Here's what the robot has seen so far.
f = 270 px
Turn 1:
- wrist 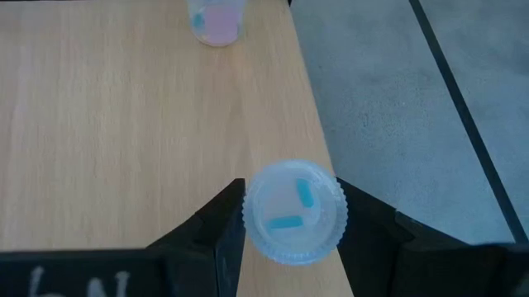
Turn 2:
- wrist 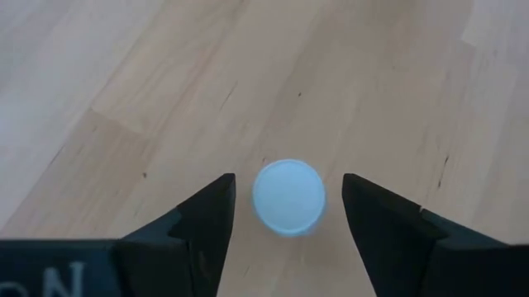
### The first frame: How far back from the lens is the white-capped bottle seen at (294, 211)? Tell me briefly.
Estimated at 8.0 centimeters.

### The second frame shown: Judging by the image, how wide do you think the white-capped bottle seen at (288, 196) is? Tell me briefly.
Close to 2.6 centimeters.

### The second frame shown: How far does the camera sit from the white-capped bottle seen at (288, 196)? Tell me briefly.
That's 9.4 centimeters.

